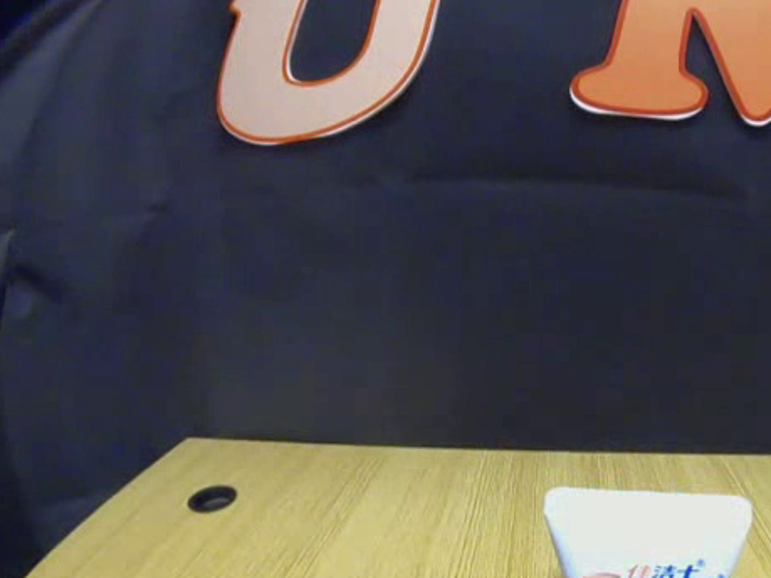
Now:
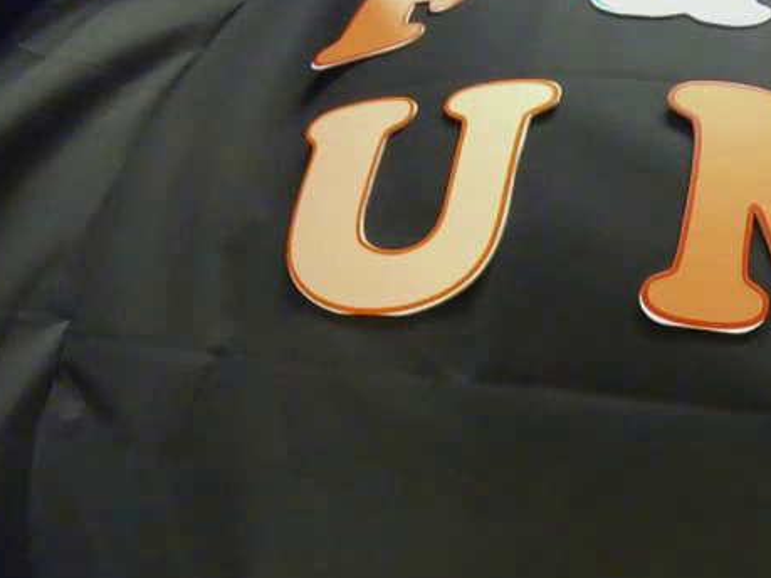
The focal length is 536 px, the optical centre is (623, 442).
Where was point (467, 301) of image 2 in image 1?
[397, 112]
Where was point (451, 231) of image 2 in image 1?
[375, 54]
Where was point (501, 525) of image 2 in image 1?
[445, 322]
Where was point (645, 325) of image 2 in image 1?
[577, 114]
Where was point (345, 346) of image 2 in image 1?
[280, 174]
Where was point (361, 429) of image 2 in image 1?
[303, 249]
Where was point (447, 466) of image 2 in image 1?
[388, 271]
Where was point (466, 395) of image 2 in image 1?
[400, 201]
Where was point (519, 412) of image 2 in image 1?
[454, 211]
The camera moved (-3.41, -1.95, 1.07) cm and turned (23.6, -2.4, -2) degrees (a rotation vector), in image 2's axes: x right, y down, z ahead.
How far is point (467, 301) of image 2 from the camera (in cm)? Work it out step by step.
In image 1: (397, 112)
Lens distortion: too large to triangulate
Depth ~ 48.3 cm
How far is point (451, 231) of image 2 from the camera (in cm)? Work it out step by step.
In image 1: (375, 54)
Lens distortion: too large to triangulate
Depth ~ 47.2 cm
